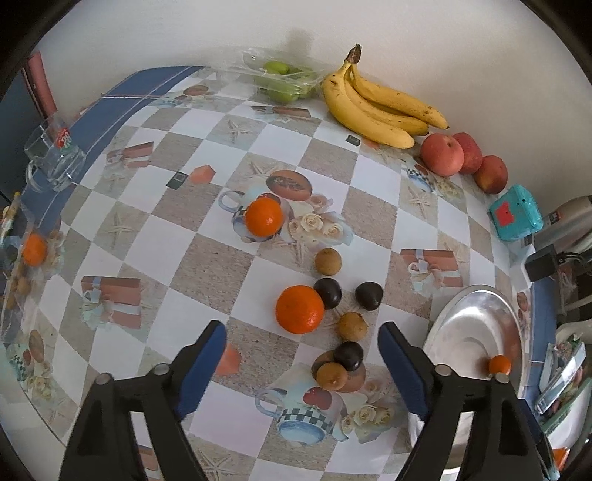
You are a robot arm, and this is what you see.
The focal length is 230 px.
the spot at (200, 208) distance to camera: 222 millimeters
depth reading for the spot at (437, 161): 276 millimeters
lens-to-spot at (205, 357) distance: 78 millimeters
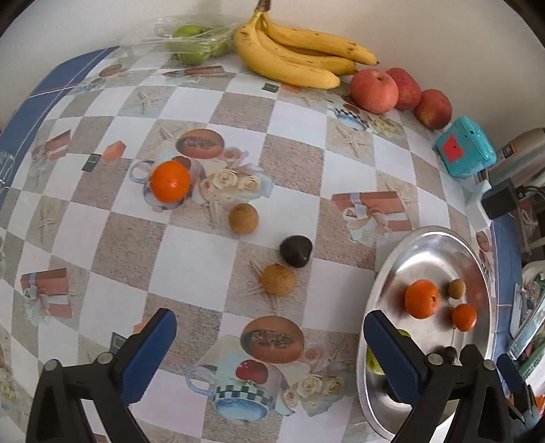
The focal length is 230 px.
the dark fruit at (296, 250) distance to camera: 177 millimeters
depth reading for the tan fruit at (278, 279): 161 millimeters
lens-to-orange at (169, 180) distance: 169 millimeters
